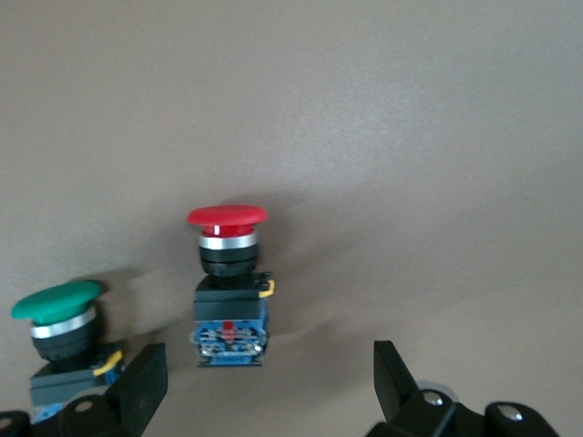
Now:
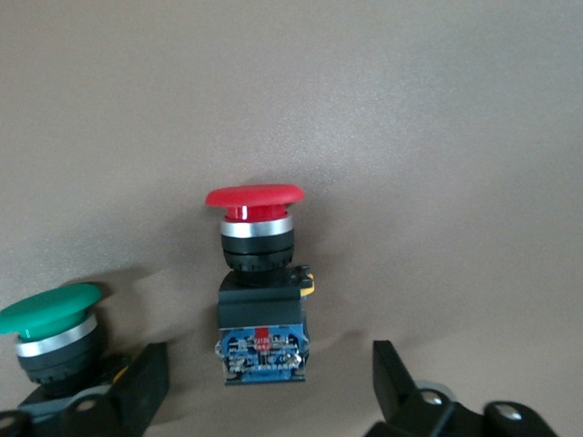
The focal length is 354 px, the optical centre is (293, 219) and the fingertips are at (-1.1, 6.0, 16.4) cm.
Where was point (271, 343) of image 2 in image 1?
[235, 334]
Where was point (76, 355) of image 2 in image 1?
[78, 339]
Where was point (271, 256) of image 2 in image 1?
[237, 264]
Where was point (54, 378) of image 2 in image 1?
[60, 356]
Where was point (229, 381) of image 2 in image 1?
[200, 363]
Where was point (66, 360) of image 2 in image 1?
[71, 342]
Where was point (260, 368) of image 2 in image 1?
[226, 354]
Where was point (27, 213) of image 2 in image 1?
[42, 221]
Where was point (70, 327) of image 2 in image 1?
[74, 315]
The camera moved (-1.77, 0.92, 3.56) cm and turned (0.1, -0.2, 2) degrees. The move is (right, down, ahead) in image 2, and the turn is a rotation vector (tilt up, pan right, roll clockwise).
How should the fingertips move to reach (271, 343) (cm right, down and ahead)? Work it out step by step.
In image 1: (235, 334)
Lens distortion: small
Corrected for the turn = (235, 334) rotated by (-0.1, 0.2, -2) degrees = (240, 337)
Disparity in x = 240 - 271 = -31 px
Pixels from centre = 240 - 293 = -53 px
Depth = (focal length × move right - pixels from centre × move ahead) / disparity = (354 × (-1.77) - (-53) × 3.56) / (-31) = (-626.58 - (-188.68)) / (-31) = -437.9 / (-31) = 14.1 cm
Right of the camera = (x - centre x) × depth / focal length = (271 - 293) × 14.1 / 354 = -0.9 cm
Down from the camera = (y - centre y) × depth / focal length = (343 - 219) × 14.1 / 354 = 4.9 cm
From the fingertips = (right, down, depth) - fingertips = (-0.9, 4.9, 14.1) - (-1.1, 6.0, 16.4) = (0.2, -1.1, -2.3) cm
Between the fingers? maybe
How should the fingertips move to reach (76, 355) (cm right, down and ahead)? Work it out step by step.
In image 1: (78, 339)
Lens distortion: small
Corrected for the turn = (78, 339) rotated by (-0.1, 0.2, -2) degrees = (84, 347)
Disparity in x = 84 - 76 = 8 px, too small to triangulate
Estimated depth ≈ 14.6 cm
Right of the camera ≈ -9.1 cm
Down from the camera ≈ 5.7 cm
From the fingertips = (right, down, depth) - fingertips = (-9.1, 5.7, 14.6) - (-1.1, 6.0, 16.4) = (-8.0, -0.3, -1.8) cm
Between the fingers? no
